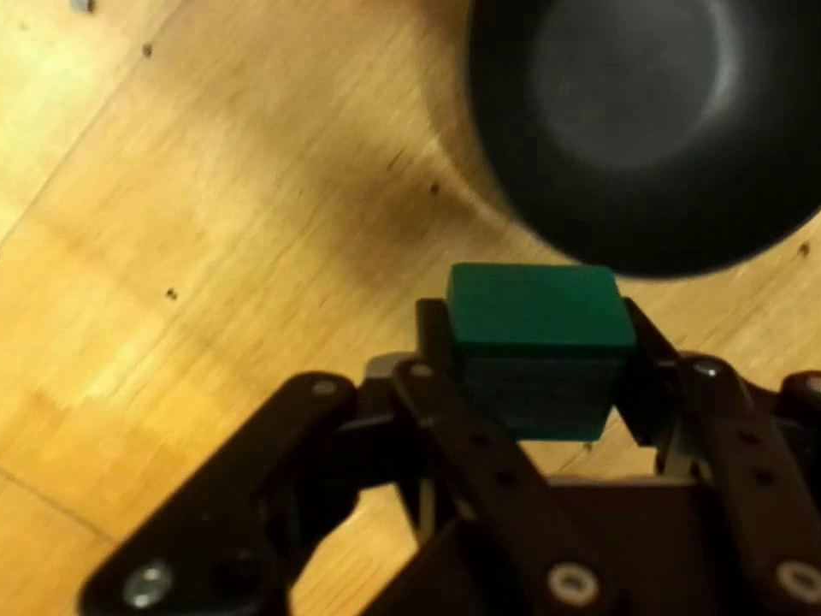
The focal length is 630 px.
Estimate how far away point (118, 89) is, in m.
0.33
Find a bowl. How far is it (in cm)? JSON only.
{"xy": [687, 206], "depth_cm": 33.8}
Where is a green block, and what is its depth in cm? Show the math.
Pixel: (541, 304)
Opposite edges: (537, 440), (543, 265)
Size in the image = sqrt((543 - 537)**2 + (440 - 265)**2) = 175 px
Physical size ~ 4.4 cm
Depth = focal length * physical size / size in the image = 630 * 4.4 / 175 = 15.8 cm
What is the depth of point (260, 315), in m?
0.37
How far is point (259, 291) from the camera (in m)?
0.36
